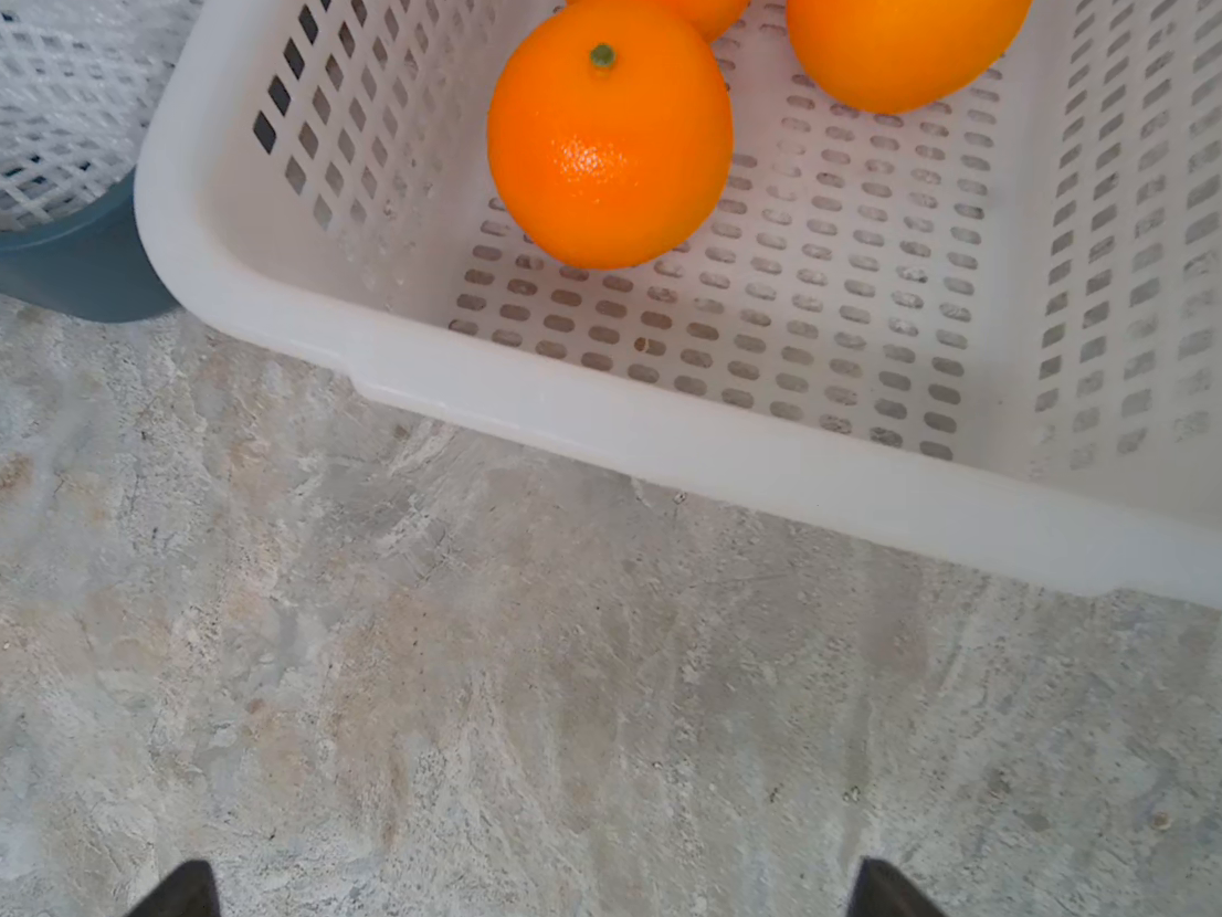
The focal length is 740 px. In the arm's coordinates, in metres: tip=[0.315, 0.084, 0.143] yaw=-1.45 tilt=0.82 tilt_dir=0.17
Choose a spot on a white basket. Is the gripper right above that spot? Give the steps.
White basket: at (758, 455)
Going straight down, the gripper lands at: (547, 824)
Gap right in the image ≈ 0.041 m
Gap up in the image ≈ 0.066 m
Image right, in the arm's axes = (cos(yaw), sin(yaw)) = (cos(-1.45), sin(-1.45)) = (0.121, -0.993)
Image up, in the arm's axes = (-sin(yaw), cos(yaw)) = (0.993, 0.121)
Move = gap right × image right + gap up × image up = 0.041 × (0.121, -0.993) + 0.066 × (0.993, 0.121) = (0.070, -0.033) m
New position = tip + move = (0.315, 0.084) + (0.070, -0.033) = (0.385, 0.051) m
Distance to move = √(0.070² + (-0.033)²) = 0.077 m
Lined up (within 0.02 m)? 0.077 ≥ 0.02, so no
